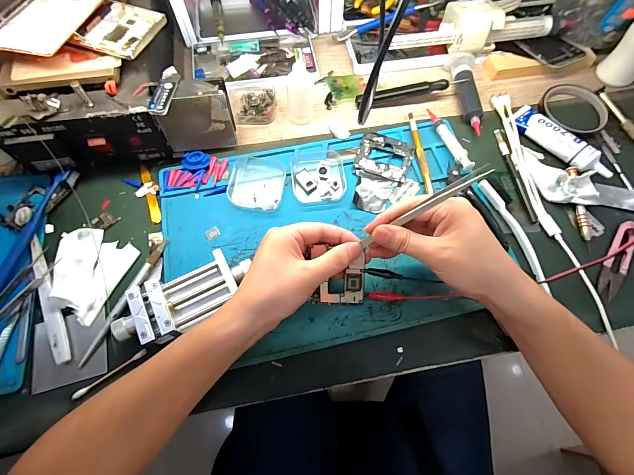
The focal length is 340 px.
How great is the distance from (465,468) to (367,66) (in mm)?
618

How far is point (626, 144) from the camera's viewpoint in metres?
0.44

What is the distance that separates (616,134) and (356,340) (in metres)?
0.44

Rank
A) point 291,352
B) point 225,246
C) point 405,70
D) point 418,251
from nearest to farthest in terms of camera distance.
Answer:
point 418,251
point 291,352
point 225,246
point 405,70

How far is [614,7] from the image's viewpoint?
441mm

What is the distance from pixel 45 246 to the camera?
0.36 m

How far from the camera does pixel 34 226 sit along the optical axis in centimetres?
36.6

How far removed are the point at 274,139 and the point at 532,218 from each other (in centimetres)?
33.0

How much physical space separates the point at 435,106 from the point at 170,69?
34.1 cm

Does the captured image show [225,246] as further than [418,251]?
Yes

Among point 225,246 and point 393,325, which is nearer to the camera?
point 393,325

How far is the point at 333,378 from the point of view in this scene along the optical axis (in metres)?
0.32

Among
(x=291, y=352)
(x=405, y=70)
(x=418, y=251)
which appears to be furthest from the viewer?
(x=405, y=70)

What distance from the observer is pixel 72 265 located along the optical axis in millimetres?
355

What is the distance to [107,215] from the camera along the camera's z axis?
386 mm

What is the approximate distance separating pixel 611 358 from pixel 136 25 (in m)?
0.56

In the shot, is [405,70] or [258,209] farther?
[405,70]

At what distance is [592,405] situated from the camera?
0.29 metres

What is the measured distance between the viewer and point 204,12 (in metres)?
0.54

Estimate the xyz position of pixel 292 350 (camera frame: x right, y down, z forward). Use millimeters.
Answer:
(-24, 111, 331)

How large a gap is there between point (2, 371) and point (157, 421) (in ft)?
0.60

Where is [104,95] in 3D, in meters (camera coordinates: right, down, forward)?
(-0.220, -0.147, 0.348)

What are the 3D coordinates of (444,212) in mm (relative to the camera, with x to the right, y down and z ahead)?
(109, -21, 287)
